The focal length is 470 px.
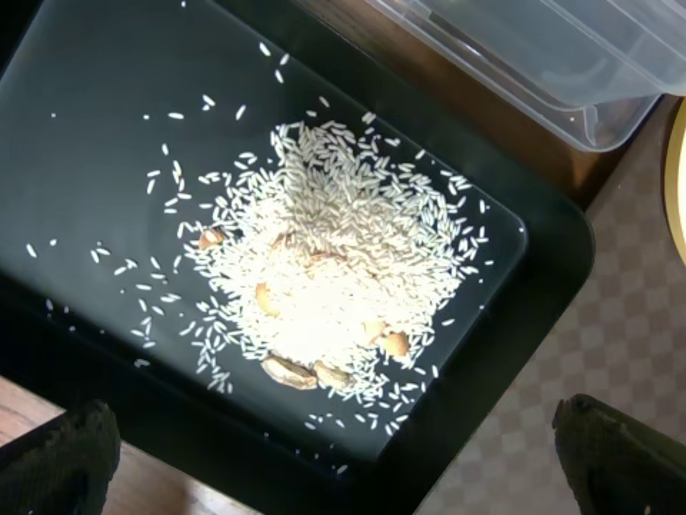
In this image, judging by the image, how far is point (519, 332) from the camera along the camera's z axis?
0.21 metres

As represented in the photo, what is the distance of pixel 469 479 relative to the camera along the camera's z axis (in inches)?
9.97

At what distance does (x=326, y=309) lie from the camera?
22.6 centimetres

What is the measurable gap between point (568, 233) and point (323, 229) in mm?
109

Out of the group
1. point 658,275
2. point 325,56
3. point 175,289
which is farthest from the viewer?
point 658,275

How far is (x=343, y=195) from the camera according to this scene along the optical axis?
0.22 m

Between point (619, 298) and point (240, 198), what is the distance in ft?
0.65

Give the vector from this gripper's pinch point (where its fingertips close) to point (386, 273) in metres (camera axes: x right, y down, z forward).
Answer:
(0.024, -0.026, 0.130)

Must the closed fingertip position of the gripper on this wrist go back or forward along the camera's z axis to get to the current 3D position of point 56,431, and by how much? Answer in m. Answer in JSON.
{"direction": "back", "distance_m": 0.020}

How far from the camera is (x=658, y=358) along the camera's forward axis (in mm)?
251

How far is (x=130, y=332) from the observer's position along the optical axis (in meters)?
0.22

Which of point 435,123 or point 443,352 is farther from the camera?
point 443,352

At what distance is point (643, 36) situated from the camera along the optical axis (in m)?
0.14

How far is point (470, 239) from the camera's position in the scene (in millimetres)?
230

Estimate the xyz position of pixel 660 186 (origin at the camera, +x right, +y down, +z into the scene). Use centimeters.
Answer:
(16.0, -3.6, 23.4)

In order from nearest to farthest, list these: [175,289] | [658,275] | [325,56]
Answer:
1. [325,56]
2. [175,289]
3. [658,275]

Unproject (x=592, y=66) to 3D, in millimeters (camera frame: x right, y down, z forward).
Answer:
(114, -87, 213)

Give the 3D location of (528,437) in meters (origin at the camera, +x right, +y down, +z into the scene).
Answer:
(0.100, 0.097, 0.252)

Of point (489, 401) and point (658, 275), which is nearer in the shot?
point (489, 401)

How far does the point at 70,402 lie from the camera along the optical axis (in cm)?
19.0

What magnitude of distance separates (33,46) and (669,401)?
1.190ft

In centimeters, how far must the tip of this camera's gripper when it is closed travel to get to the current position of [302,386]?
14.4

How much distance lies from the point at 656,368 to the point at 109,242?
289 millimetres

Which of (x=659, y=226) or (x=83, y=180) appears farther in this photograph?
(x=659, y=226)

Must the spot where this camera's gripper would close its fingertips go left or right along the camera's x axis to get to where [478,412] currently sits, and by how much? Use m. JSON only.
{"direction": "right", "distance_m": 0.064}

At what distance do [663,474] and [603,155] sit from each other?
200 mm

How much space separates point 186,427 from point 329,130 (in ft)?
0.50
